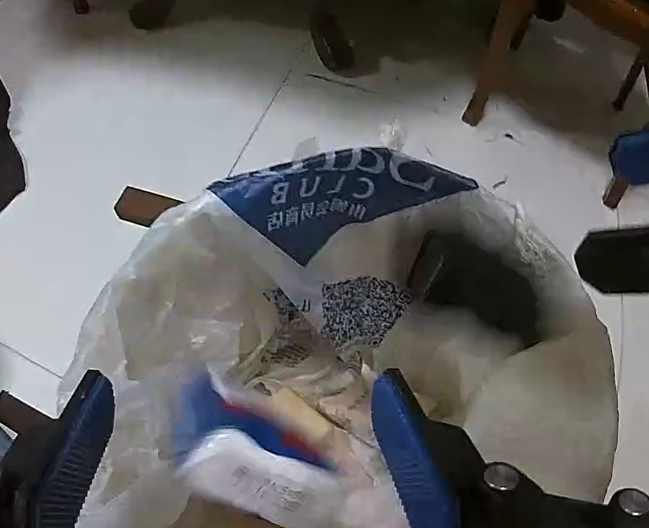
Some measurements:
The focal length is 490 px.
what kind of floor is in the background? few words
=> White tile floor
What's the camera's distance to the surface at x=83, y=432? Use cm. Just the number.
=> 8.9
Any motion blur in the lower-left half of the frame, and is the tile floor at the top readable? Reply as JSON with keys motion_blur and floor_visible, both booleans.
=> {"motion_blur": true, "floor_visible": true}
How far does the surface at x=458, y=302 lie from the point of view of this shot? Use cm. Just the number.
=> 29.0
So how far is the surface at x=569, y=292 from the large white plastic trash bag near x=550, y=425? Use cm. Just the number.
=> 6.5
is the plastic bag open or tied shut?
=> Open
